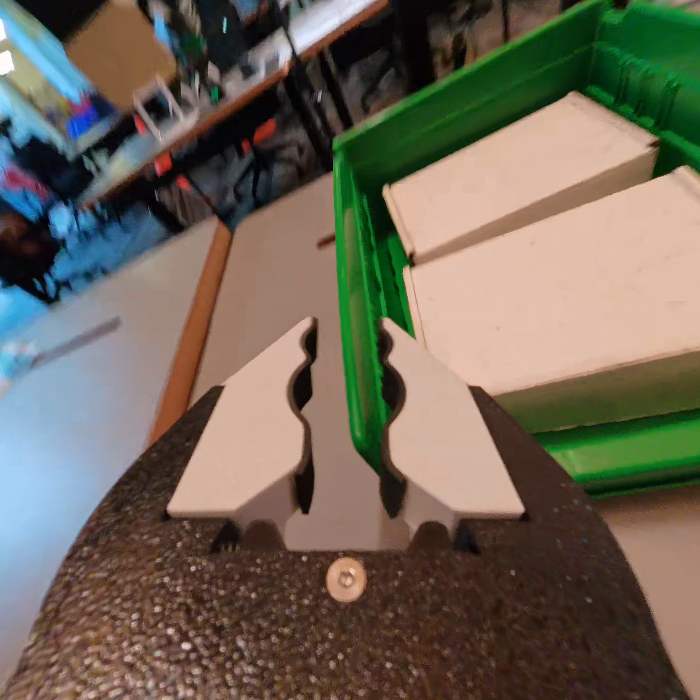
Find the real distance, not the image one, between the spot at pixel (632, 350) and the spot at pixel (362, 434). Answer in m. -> Estimated: 0.123 meters.
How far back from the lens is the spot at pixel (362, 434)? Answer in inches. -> 4.9 inches, roughly.
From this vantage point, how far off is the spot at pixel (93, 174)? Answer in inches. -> The camera is 135.8 inches from the spot at pixel (93, 174).
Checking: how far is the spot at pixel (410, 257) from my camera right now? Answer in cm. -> It's roughly 23.9 centimeters from the lens.
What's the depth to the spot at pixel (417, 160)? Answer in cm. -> Approximately 30.1 centimeters.
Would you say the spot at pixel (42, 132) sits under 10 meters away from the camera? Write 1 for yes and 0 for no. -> 1
